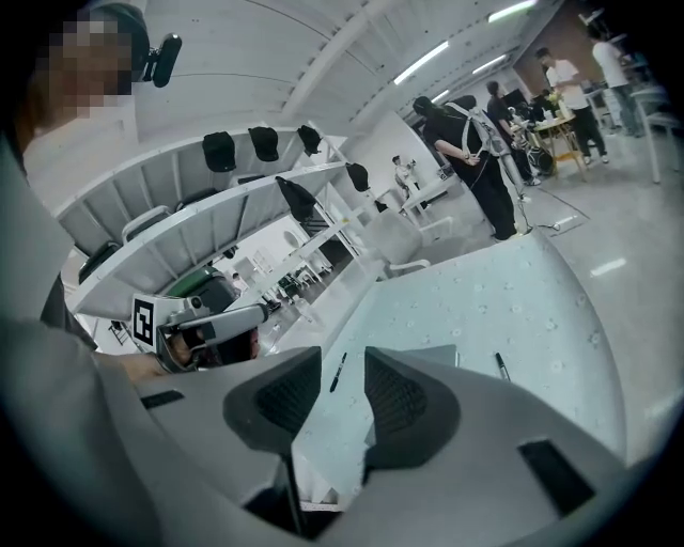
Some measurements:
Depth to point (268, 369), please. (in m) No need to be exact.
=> 0.06 m or so.
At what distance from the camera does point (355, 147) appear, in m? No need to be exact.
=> It's roughly 4.27 m from the lens.
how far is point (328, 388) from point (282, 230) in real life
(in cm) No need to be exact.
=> I get 412 cm.
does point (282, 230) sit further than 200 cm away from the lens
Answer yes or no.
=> yes
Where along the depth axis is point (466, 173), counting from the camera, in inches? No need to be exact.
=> Point (466, 173) sits about 41 in away.
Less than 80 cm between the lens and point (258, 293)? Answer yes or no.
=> yes
